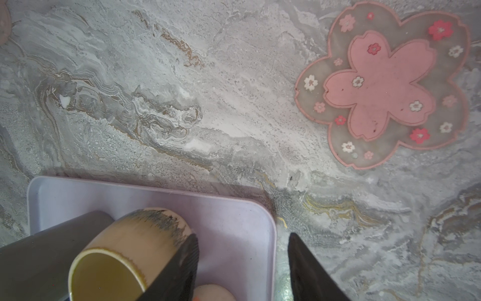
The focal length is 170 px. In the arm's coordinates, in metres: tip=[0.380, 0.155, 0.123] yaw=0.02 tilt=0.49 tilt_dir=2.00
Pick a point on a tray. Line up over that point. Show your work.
Tray: pixel (233, 225)
Spot straight below the gripper: (259, 189)
Gap right in the image ≈ -0.032 m
Gap up in the image ≈ -0.041 m
Image right, in the arm's axes = (cos(yaw), sin(yaw)) = (cos(0.02), sin(0.02)) = (1.000, 0.020)
Image up, in the arm's axes = (-sin(yaw), cos(yaw)) = (-0.020, 1.000)
Move = gap right × image right + gap up × image up = -0.032 × (1.000, 0.020) + (-0.041) × (-0.020, 1.000) = (-0.031, -0.042) m
Goal = tip + move = (0.380, 0.155) + (-0.031, -0.042) = (0.349, 0.113) m
Distance to move = √((-0.031)² + (-0.042)²) = 0.052 m
Lined up before the move (within 0.02 m)? 0.052 ≥ 0.02, so no
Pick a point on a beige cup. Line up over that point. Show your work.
Beige cup: pixel (149, 226)
Spot straight below the gripper: (259, 189)
Gap right in the image ≈ -0.099 m
Gap up in the image ≈ -0.021 m
Image right, in the arm's axes = (cos(yaw), sin(yaw)) = (cos(0.02), sin(0.02)) = (1.000, 0.020)
Image up, in the arm's axes = (-sin(yaw), cos(yaw)) = (-0.020, 1.000)
Move = gap right × image right + gap up × image up = -0.099 × (1.000, 0.020) + (-0.021) × (-0.020, 1.000) = (-0.099, -0.023) m
Goal = tip + move = (0.380, 0.155) + (-0.099, -0.023) = (0.281, 0.132) m
Distance to move = √((-0.099)² + (-0.023)²) = 0.102 m
Lined up before the move (within 0.02 m)? 0.102 ≥ 0.02, so no
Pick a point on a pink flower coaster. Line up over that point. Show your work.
Pink flower coaster: pixel (381, 90)
Spot straight below the gripper: (259, 189)
Gap right in the image ≈ 0.124 m
Gap up in the image ≈ 0.102 m
Image right, in the arm's axes = (cos(yaw), sin(yaw)) = (cos(0.02), sin(0.02)) = (1.000, 0.020)
Image up, in the arm's axes = (-sin(yaw), cos(yaw)) = (-0.020, 1.000)
Move = gap right × image right + gap up × image up = 0.124 × (1.000, 0.020) + 0.102 × (-0.020, 1.000) = (0.122, 0.104) m
Goal = tip + move = (0.380, 0.155) + (0.122, 0.104) = (0.502, 0.259) m
Distance to move = √(0.122² + 0.104²) = 0.160 m
Lined up before the move (within 0.02 m)? 0.160 ≥ 0.02, so no
